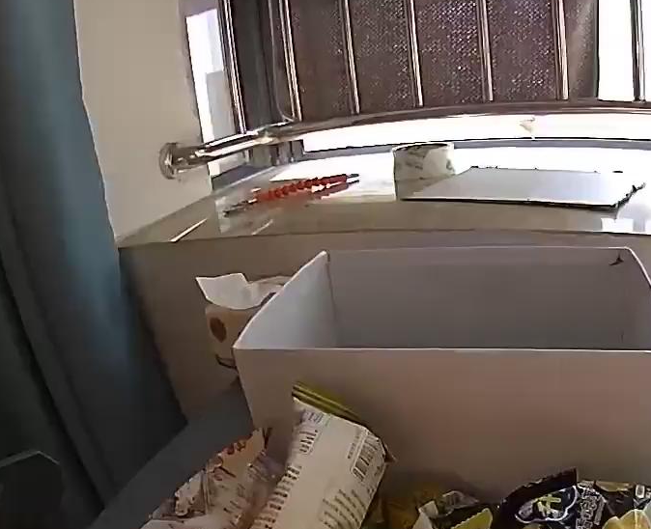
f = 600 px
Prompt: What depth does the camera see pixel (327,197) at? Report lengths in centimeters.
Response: 86.5 centimeters or so.

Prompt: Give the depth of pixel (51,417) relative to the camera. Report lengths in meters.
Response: It's 0.809 meters away.

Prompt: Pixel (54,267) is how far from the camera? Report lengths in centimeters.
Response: I'd estimate 73.0 centimeters.

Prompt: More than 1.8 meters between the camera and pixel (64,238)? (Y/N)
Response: N

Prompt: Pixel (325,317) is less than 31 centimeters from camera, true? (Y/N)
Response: N

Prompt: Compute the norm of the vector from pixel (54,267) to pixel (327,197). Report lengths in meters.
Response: Roughly 0.394 meters in a straight line.

